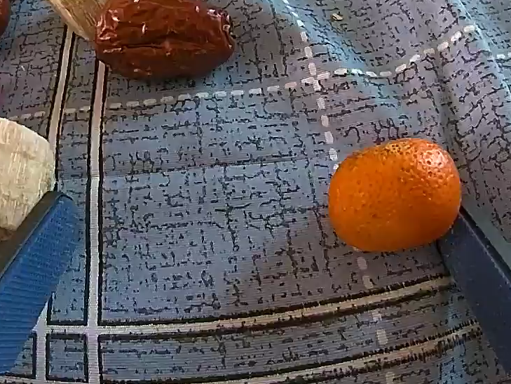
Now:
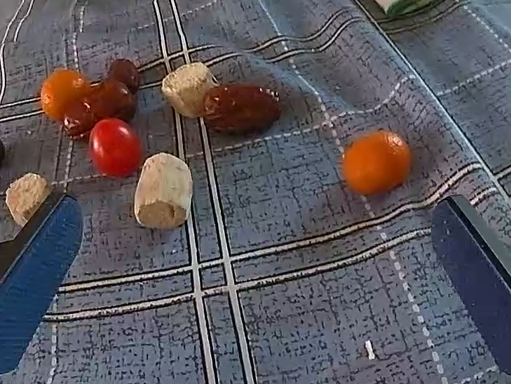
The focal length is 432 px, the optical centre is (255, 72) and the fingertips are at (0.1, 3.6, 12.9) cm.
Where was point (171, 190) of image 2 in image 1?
[0, 200]
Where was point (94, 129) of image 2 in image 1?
out of view
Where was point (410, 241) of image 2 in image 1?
[426, 357]
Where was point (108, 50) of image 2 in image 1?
out of view
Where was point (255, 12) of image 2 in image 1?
out of view
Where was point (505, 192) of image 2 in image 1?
out of view
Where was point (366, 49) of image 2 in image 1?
out of view
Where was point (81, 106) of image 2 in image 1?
out of view
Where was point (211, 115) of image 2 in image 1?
[106, 46]
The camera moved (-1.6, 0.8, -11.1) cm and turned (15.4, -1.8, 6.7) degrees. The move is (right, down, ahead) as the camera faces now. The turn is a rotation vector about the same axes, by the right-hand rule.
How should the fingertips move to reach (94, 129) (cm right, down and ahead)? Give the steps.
In image 1: out of view, so can't triangulate
Depth by eye ≈ 21.8 cm
Right of the camera ≈ -8.6 cm
Down from the camera ≈ 3.0 cm
From the fingertips = (right, down, depth) - fingertips = (-8.6, 3.0, 21.8) - (0.1, 3.6, 12.9) = (-8.7, -0.6, 8.9) cm
If I closed now, would that point be between the fingertips? no
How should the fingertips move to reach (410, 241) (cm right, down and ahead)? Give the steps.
In image 1: (426, 357)
Lens distortion: too large to triangulate
Depth by eye ≈ 17.1 cm
Right of the camera ≈ 6.8 cm
Down from the camera ≈ 7.4 cm
From the fingertips = (right, down, depth) - fingertips = (6.8, 7.4, 17.1) - (0.1, 3.6, 12.9) = (6.7, 3.8, 4.2) cm
If I closed now, would that point be between the fingertips? no
